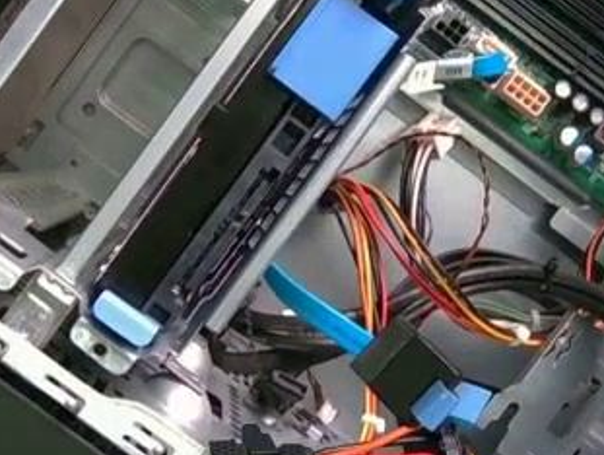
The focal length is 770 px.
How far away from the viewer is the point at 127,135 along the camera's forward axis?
0.34m

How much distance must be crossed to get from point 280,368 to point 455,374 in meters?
0.11

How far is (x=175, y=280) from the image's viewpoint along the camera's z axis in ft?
0.63

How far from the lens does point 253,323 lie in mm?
282

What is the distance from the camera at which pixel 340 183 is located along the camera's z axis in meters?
0.32

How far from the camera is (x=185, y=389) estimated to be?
0.23 metres

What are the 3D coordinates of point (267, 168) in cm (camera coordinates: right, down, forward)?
(-0.9, -1.5, 19.3)

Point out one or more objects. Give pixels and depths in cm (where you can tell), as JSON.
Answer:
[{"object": "blue data cable", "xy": [321, 319]}, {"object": "disk", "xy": [255, 187], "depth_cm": 19.3}]

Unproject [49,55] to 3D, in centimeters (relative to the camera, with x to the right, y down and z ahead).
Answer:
(-9.6, -6.6, 28.1)

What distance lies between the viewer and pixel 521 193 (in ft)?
1.15

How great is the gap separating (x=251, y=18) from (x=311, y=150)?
0.04 meters

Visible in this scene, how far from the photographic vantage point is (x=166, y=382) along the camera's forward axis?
8.83 inches

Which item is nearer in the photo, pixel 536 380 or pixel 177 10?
pixel 536 380

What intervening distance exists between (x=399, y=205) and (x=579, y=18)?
11.0 cm

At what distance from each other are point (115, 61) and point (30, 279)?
16.5 cm

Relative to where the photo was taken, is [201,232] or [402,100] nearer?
[201,232]

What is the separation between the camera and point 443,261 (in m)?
0.30

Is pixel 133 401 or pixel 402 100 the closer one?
pixel 133 401
